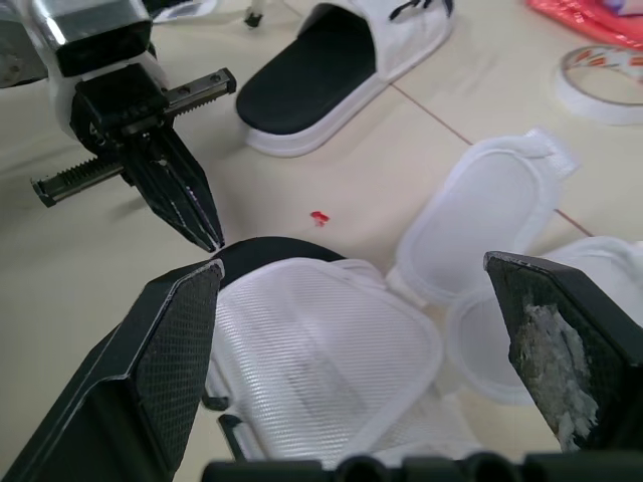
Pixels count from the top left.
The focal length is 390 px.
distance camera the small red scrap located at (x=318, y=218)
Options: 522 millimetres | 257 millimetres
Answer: 257 millimetres
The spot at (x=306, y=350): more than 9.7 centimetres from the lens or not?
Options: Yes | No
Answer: Yes
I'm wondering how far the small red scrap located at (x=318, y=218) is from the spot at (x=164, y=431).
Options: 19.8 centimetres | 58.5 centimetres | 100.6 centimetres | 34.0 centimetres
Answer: 19.8 centimetres
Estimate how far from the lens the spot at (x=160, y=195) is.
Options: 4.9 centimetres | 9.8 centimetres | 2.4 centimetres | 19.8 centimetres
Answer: 19.8 centimetres
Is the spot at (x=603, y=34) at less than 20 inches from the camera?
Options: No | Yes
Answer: Yes
